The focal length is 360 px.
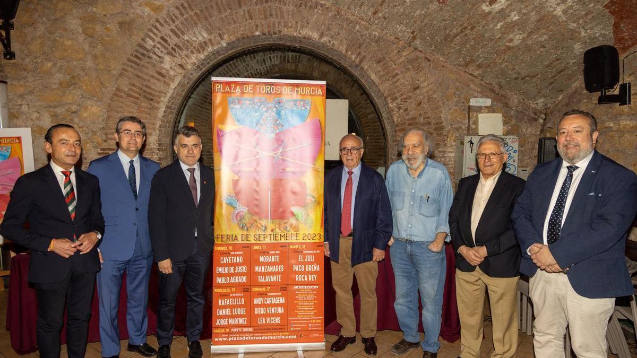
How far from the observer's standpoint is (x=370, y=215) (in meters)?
3.28

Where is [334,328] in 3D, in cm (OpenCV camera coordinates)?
(17, 158, 376)

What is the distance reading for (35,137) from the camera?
14.9 ft

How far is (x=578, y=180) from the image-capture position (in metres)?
2.46

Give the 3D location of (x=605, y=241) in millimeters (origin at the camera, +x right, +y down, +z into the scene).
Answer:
(1844, 402, 2279)

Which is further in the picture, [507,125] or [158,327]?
[507,125]

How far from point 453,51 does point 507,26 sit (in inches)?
28.8

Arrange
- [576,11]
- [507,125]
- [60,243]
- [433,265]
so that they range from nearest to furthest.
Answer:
1. [60,243]
2. [433,265]
3. [576,11]
4. [507,125]

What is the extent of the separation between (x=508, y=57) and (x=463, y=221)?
3387 millimetres

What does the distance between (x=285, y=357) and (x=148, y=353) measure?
128 cm

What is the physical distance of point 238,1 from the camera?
4734mm

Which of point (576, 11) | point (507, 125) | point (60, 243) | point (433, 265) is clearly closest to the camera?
point (60, 243)

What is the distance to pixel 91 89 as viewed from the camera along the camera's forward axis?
4.61 metres

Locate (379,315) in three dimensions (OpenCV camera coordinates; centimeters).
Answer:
(65, 146, 378)

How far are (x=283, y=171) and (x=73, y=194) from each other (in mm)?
1666

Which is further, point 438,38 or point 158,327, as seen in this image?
point 438,38

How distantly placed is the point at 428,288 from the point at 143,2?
4855 millimetres

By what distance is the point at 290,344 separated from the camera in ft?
10.9

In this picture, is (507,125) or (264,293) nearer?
(264,293)

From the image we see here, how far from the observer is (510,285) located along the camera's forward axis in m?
2.79

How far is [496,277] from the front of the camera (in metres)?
2.78

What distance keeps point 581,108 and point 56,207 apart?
6.51 meters

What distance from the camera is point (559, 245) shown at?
2.39 m
